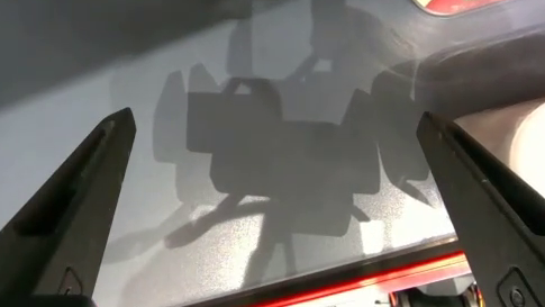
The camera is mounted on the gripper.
* **distance camera to the surface at (388, 223):** 18 centimeters
* **the surface at (26, 16) camera distance:** 19 centimeters
* **depth of the surface at (270, 238):** 18 centimeters
* **depth reading for the surface at (293, 175):** 18 centimeters
* **the surface at (226, 54) depth from viewpoint:** 18 centimeters
